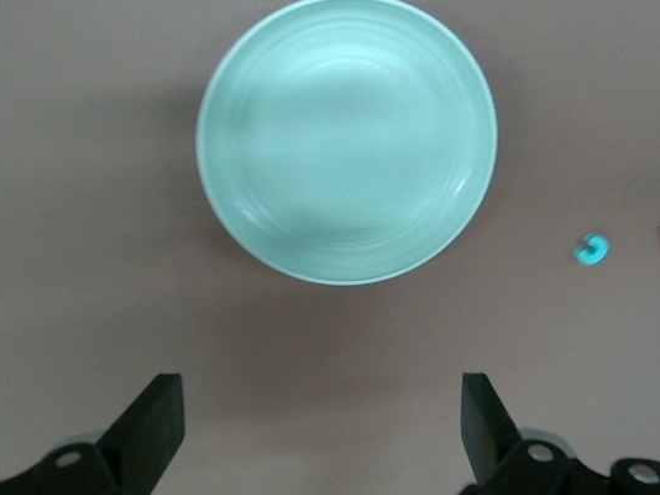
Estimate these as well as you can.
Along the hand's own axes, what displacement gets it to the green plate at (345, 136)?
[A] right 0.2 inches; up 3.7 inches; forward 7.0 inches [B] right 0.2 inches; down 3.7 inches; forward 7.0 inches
A
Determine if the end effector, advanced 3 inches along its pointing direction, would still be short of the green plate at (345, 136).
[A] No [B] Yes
B
